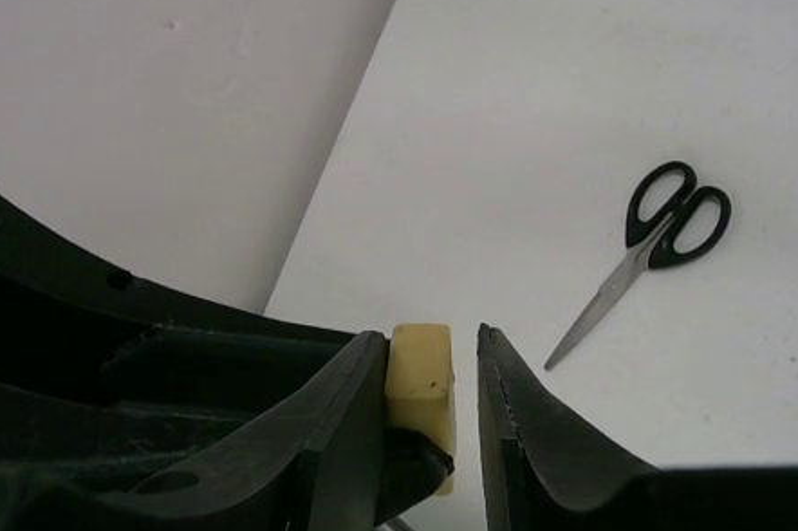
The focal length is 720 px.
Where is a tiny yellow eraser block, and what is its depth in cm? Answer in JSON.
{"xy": [419, 378], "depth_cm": 14.4}
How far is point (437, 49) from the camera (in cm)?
62.0
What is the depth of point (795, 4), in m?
0.42
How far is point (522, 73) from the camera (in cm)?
54.9
